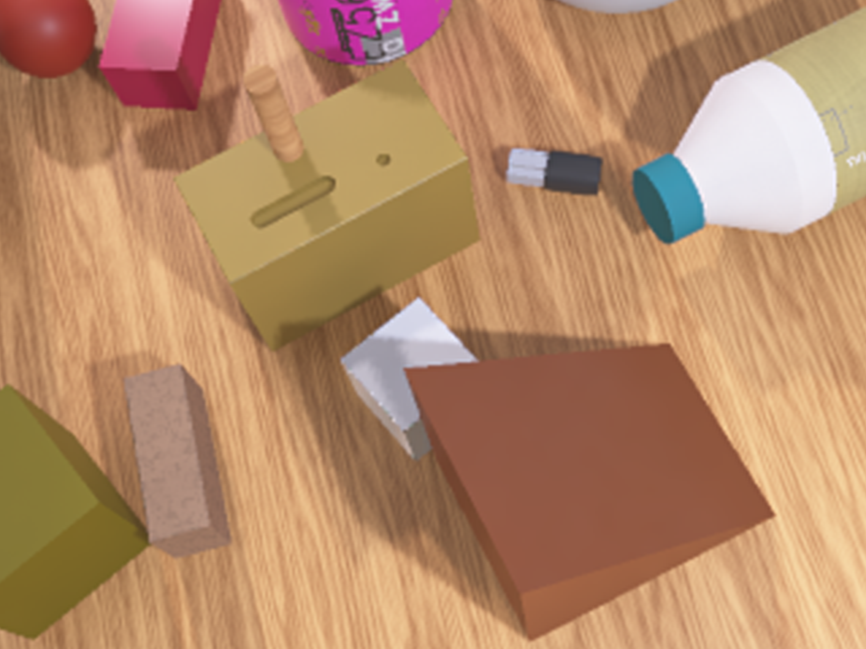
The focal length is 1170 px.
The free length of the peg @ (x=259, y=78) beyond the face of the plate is 4.1 cm.
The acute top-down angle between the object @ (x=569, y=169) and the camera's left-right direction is 12°.
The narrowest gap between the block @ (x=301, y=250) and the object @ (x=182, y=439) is 3.0 cm.
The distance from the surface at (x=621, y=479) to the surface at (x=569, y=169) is 13.8 cm.
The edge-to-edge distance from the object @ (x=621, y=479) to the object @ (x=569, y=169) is 6.6 cm.
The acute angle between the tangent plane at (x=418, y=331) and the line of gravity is 90°.
